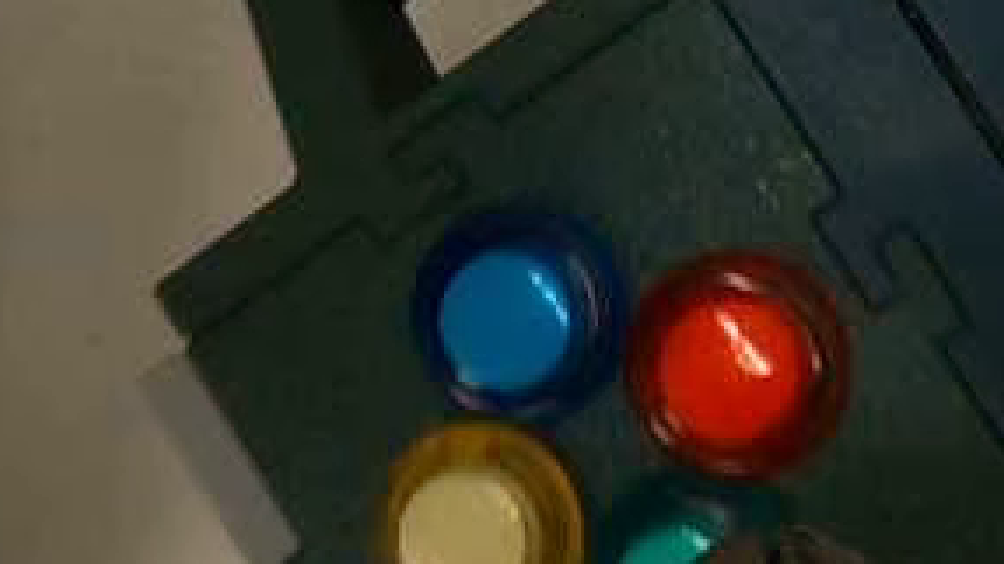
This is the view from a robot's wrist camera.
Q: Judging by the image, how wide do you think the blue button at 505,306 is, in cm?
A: approximately 2.0 centimeters
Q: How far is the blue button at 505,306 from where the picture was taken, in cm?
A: approximately 21.3 centimeters
